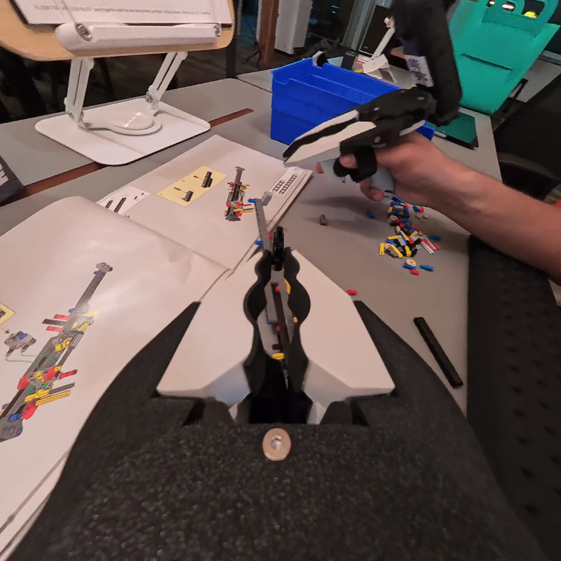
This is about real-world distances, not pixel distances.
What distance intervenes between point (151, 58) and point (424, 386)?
394.6 cm

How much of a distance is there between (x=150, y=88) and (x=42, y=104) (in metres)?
1.678

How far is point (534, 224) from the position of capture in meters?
0.292

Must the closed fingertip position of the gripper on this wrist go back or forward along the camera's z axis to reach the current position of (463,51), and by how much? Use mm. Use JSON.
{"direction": "forward", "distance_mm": 723}

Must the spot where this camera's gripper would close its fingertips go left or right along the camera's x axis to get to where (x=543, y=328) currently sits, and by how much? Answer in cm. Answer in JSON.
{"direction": "right", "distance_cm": 28.7}

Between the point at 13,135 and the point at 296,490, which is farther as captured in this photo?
the point at 13,135

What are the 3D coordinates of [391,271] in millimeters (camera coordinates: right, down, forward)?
(141, -12, 300)

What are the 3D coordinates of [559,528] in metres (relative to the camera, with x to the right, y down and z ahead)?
(0.179, 0.159, 0.151)

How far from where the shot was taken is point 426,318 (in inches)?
10.35

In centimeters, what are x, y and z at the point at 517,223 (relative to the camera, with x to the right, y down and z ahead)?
(29.6, -7.2, 29.4)

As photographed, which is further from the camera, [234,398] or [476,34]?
[476,34]

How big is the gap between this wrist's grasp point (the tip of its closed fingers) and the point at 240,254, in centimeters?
12.3

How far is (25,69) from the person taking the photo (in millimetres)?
1259

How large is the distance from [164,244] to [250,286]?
0.594 ft

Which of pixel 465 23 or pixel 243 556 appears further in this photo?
pixel 465 23

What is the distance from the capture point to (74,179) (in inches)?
11.72

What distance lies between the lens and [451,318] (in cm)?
26.9

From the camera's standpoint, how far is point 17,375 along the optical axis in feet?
0.539

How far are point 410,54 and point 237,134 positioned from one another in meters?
0.312

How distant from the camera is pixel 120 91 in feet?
6.504

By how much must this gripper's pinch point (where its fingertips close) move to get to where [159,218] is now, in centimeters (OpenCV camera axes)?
(-14.2, -5.9, 12.3)

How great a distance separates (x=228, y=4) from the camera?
0.360 m

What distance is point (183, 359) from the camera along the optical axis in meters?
0.072

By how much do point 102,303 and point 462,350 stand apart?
34.9cm

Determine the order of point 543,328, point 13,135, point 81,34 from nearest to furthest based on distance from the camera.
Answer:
point 81,34 < point 543,328 < point 13,135

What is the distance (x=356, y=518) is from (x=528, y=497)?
221 millimetres

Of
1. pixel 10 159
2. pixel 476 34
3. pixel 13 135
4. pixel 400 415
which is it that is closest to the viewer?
pixel 400 415
